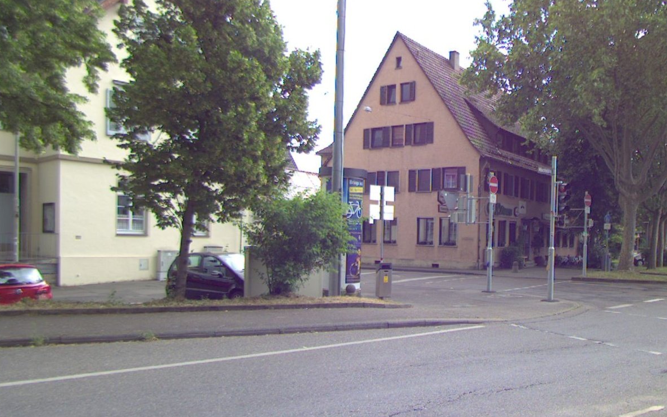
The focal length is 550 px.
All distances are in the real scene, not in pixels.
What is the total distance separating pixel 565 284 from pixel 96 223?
18.4 m

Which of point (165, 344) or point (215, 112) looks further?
point (215, 112)

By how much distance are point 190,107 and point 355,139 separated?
2769 cm

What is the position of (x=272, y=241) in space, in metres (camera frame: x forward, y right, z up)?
(12.18, -1.28, -0.68)

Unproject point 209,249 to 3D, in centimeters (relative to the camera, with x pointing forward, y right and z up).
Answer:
(2572, -540, -180)

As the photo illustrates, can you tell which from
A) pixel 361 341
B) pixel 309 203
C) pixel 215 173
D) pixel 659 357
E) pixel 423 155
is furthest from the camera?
pixel 423 155

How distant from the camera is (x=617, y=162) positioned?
27231mm

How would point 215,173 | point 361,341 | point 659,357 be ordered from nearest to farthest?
point 659,357
point 361,341
point 215,173

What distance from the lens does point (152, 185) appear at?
38.8ft

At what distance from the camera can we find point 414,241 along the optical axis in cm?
3430

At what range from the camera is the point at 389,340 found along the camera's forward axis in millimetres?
8399

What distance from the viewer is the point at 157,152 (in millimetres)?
11687

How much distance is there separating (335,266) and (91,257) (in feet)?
39.7

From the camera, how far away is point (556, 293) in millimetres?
17118

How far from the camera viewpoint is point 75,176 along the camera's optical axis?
22531 millimetres

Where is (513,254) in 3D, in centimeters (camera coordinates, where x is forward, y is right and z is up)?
(3296, 1112, -267)

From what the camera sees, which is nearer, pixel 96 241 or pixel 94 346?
pixel 94 346

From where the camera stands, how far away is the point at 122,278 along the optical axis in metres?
22.9

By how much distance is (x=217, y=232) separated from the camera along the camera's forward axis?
86.1 feet

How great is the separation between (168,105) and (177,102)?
571 millimetres

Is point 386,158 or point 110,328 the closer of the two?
point 110,328

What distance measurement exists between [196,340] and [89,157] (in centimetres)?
1655

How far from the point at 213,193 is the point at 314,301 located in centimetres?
300
